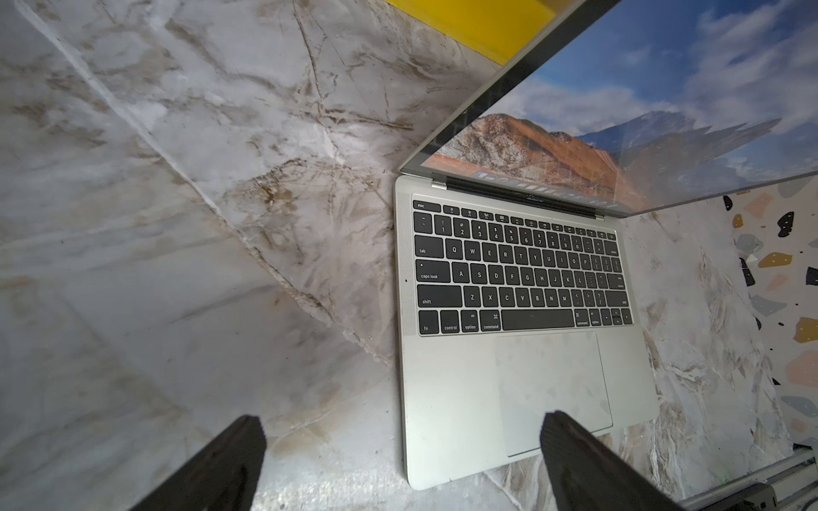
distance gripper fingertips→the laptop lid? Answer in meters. 0.204 m
